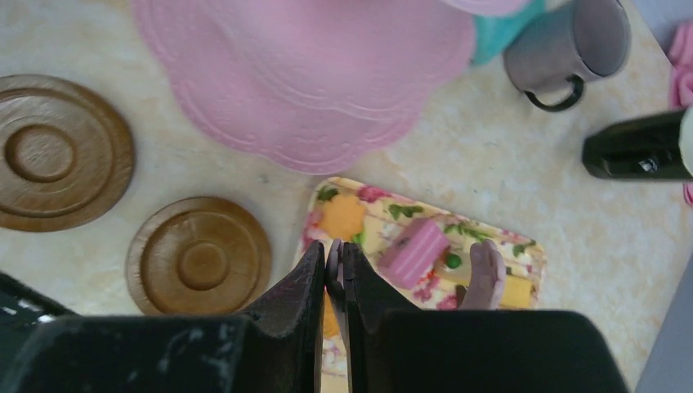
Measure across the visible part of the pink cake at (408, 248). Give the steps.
Real span ≈ 4.1 cm
Edges: (396, 238), (430, 267)
Apparent span = √((430 - 396)² + (267 - 238)²) = 45 px
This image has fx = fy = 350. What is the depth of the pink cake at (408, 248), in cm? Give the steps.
Depth = focal length · real span / apparent span = 350 · 4.1 / 45 = 31.9 cm
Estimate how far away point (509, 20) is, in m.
0.376
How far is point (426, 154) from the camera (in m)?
0.370
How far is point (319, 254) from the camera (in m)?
0.125
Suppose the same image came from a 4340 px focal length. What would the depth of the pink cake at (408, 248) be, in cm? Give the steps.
Depth = focal length · real span / apparent span = 4340 · 4.1 / 45 = 395.4 cm
